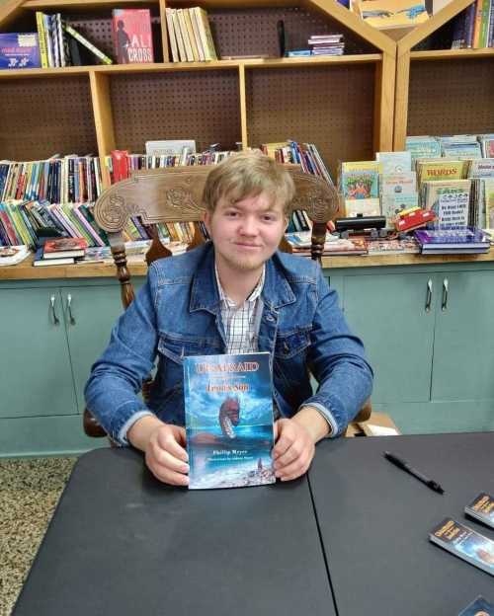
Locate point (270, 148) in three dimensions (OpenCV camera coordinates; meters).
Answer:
(0.11, -0.73, 2.55)

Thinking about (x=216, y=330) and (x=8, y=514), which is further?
(x=8, y=514)

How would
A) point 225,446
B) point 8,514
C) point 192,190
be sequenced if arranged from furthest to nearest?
point 8,514 → point 192,190 → point 225,446

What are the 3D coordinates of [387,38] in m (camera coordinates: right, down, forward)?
(0.59, -1.14, 2.36)

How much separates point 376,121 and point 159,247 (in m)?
1.47

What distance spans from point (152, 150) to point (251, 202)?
164 cm

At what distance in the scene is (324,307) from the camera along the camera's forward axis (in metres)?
1.25

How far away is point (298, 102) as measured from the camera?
8.92ft

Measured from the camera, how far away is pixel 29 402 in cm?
235

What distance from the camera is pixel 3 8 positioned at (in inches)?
90.9

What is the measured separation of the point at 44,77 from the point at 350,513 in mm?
2531

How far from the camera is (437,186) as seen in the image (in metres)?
2.35

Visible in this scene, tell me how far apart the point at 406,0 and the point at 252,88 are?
2.54 ft

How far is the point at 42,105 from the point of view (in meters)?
2.70

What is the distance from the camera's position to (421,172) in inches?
95.9

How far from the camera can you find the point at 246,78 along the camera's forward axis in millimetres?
2684

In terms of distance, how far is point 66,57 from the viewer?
2414 mm

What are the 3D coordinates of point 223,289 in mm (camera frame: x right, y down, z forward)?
(-52, -41, 1252)

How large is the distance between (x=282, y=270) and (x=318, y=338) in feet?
0.58

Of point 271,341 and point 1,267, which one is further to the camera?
point 1,267

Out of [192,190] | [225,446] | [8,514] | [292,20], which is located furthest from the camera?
[292,20]

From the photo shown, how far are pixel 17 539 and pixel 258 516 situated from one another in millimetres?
1465

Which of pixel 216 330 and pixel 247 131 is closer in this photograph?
pixel 216 330
